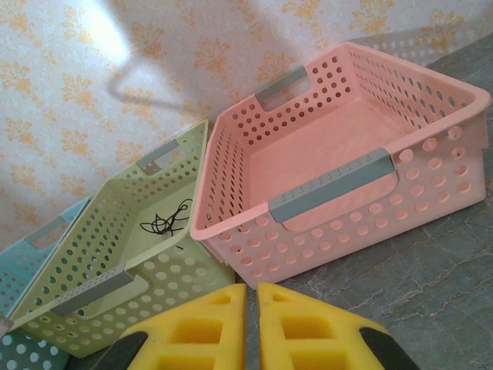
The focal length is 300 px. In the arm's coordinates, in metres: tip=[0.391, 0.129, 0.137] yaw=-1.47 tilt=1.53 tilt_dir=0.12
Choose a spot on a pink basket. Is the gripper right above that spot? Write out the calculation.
Pink basket: pixel (372, 154)
Going straight down, the gripper lands: below the picture
Gap right in the picture ≈ 0.066 m
Gap up in the picture ≈ 0.103 m
Picture right, in the arm's axes = (cos(yaw), sin(yaw)) = (cos(-1.47), sin(-1.47)) = (0.101, -0.995)
Picture up, in the arm's axes = (-sin(yaw), cos(yaw)) = (0.995, 0.101)
Move = gap right × picture right + gap up × picture up = 0.066 × (0.101, -0.995) + 0.103 × (0.995, 0.101) = (0.109, -0.055) m
New position = tip + move = (0.391, 0.129) + (0.109, -0.055) = (0.500, 0.074) m
Distance to move = √(0.109² + (-0.055)²) = 0.122 m
Lined up (within 0.02 m)? 0.122 ≥ 0.02, so no
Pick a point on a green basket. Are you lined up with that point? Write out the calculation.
Green basket: pixel (113, 274)
Going straight down, the gripper lands: below the picture
Gap right in the picture ≈ -0.145 m
Gap up in the picture ≈ 0.109 m
Picture right, in the arm's axes = (cos(yaw), sin(yaw)) = (cos(-1.47), sin(-1.47)) = (0.101, -0.995)
Picture up, in the arm's axes = (-sin(yaw), cos(yaw)) = (0.995, 0.101)
Move = gap right × picture right + gap up × picture up = -0.145 × (0.101, -0.995) + 0.109 × (0.995, 0.101) = (0.094, 0.155) m
New position = tip + move = (0.391, 0.129) + (0.094, 0.155) = (0.485, 0.284) m
Distance to move = √(0.094² + 0.155²) = 0.181 m
Lined up (within 0.02 m)? 0.181 ≥ 0.02, so no
